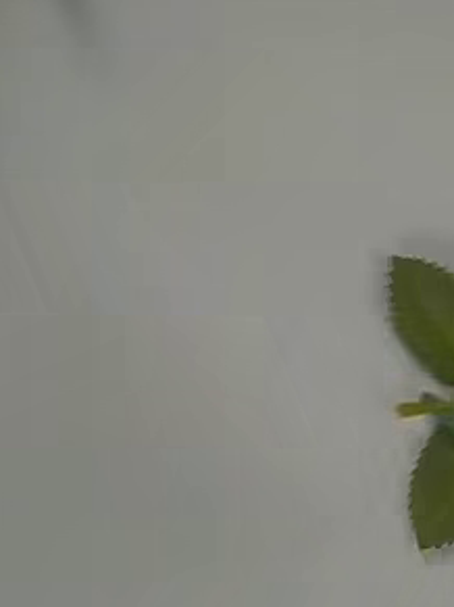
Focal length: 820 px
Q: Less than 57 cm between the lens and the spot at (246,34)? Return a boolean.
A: true
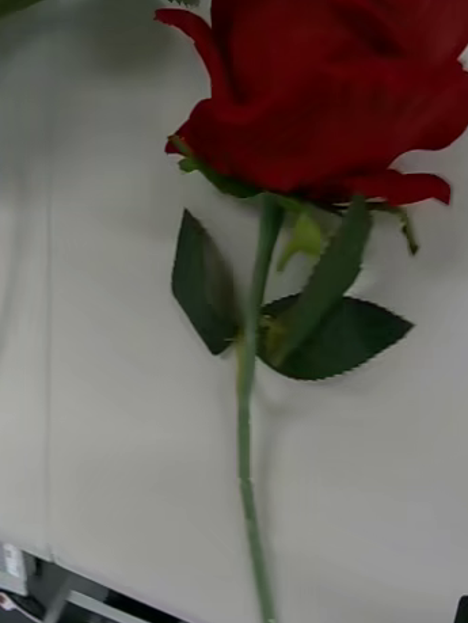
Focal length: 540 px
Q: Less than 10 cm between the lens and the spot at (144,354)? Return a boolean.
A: false
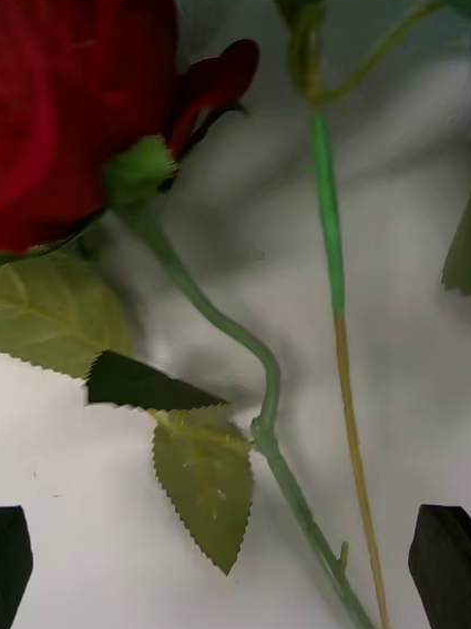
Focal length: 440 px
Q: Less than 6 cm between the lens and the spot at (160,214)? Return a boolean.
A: false
